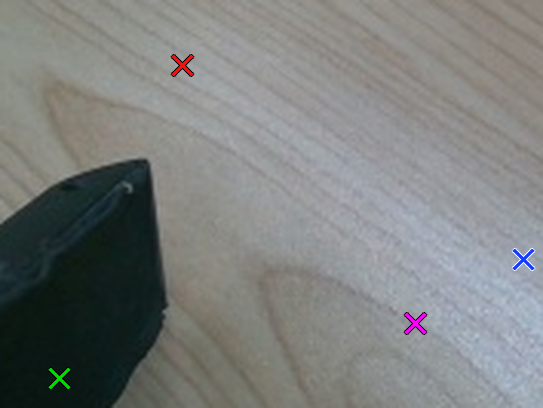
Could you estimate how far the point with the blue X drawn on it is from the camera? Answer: 4.2 in
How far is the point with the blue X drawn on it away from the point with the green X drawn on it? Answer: 2.8 in
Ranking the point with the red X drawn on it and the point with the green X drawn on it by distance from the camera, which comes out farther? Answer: the point with the red X drawn on it
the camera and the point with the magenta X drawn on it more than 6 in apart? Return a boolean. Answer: false
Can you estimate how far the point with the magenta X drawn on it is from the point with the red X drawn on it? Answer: 2.6 in
